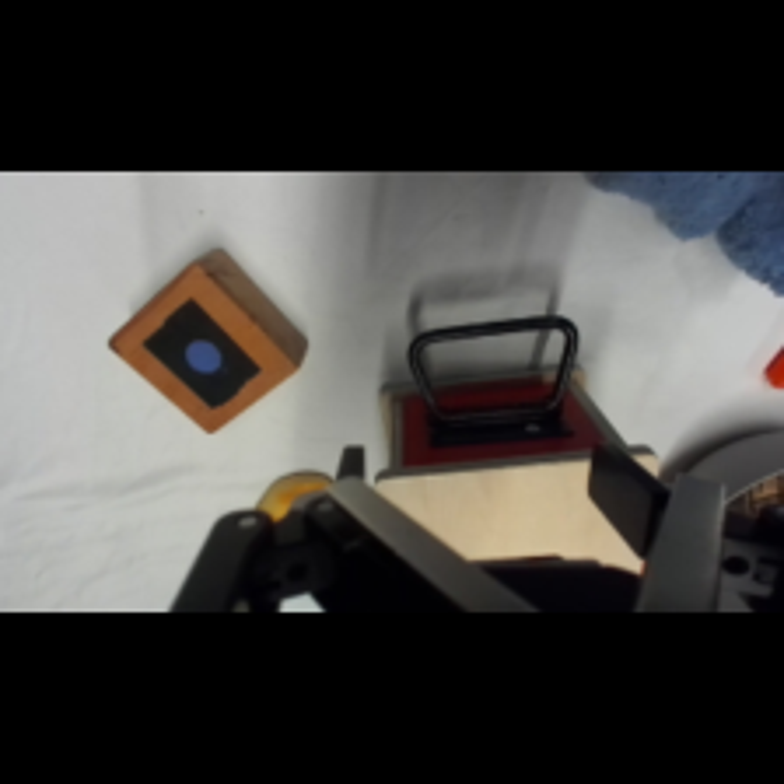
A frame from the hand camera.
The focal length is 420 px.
A grasp on the small light-wood cube box at (x=211, y=341) requires a jaw opening of about 9.6cm.
Measured from the camera, the small light-wood cube box at (x=211, y=341) is 27.2cm away.
